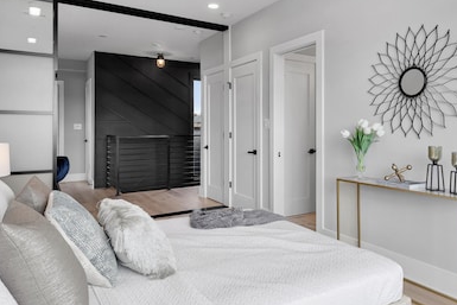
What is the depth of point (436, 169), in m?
2.518
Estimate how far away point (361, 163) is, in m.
3.025
